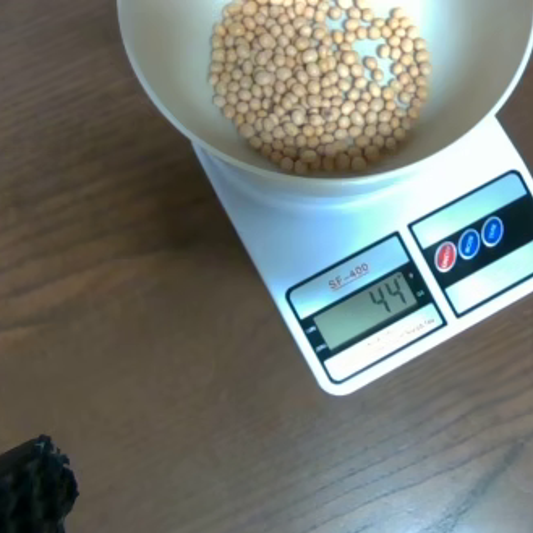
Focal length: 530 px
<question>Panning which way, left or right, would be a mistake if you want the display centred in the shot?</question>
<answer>left</answer>
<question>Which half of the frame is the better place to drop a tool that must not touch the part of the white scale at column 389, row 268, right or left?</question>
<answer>left</answer>
